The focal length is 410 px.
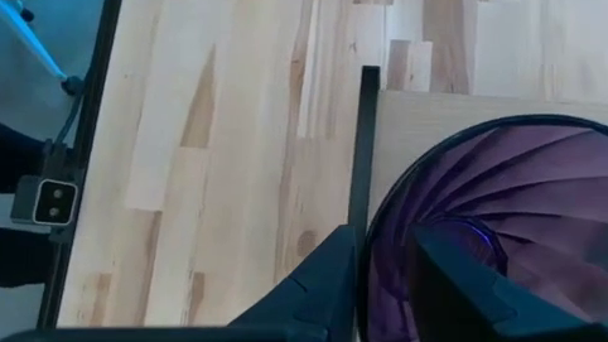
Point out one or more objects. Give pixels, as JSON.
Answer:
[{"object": "purple tumbler", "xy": [540, 246]}]

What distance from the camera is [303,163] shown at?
1.395 feet

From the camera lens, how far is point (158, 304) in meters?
0.429

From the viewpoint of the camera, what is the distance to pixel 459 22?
41.6 cm

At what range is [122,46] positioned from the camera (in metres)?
0.492

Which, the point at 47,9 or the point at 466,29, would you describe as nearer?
the point at 466,29

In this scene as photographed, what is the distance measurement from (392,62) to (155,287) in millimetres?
338

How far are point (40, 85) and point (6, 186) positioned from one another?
584 millimetres

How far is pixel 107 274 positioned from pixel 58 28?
1384 millimetres

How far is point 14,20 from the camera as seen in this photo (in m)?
1.403

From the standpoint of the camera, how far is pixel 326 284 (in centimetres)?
7.0

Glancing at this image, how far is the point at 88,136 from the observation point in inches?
18.84

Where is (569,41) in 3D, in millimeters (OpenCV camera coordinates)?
(270, -132, 387)

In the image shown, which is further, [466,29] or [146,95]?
[146,95]

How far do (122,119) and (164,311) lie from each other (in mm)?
213

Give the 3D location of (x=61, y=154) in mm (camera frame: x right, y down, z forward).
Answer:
(-252, -17, 453)

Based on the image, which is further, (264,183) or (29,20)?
(29,20)

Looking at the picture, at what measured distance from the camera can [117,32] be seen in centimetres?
49.7
